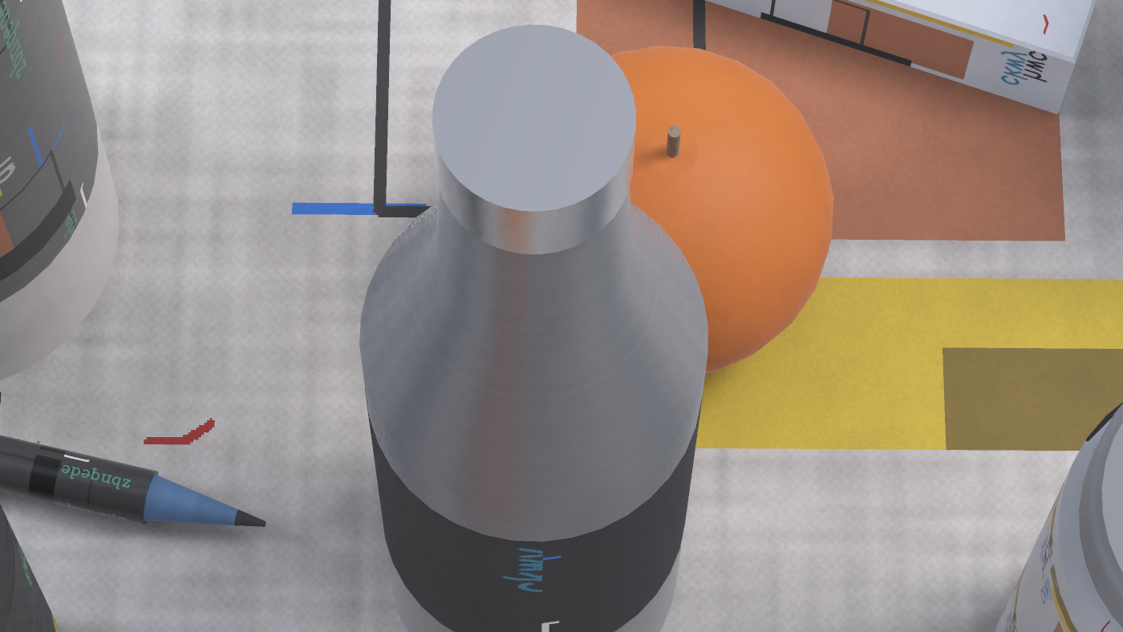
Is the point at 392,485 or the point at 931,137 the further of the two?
the point at 931,137

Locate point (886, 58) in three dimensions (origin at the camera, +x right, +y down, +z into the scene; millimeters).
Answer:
(72, -57, 770)

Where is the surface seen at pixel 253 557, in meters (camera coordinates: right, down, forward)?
(-0.064, 0.050, 0.730)

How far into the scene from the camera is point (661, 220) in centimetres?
69.1

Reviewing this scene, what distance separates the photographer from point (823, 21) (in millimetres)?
764

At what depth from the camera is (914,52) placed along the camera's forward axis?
2.501 feet

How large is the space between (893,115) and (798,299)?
7.3cm

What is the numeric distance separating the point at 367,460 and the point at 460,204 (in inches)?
8.90

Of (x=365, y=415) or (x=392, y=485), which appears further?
(x=365, y=415)

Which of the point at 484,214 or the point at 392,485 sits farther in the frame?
the point at 392,485

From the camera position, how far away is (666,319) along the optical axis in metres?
0.580

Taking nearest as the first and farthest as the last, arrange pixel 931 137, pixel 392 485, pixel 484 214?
pixel 484 214
pixel 392 485
pixel 931 137

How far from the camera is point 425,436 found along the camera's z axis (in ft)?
1.925

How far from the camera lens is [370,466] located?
0.737 meters

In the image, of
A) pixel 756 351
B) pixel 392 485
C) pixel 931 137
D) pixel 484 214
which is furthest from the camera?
pixel 931 137

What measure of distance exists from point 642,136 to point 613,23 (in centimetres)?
8.3

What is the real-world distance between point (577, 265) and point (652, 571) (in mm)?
144

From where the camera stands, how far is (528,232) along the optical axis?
51.6cm

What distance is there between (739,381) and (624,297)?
7.28 inches

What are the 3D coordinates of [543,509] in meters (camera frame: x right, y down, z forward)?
(-0.003, 0.033, 0.594)

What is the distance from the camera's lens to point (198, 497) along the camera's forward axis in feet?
2.379

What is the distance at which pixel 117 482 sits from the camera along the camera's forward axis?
72.3cm
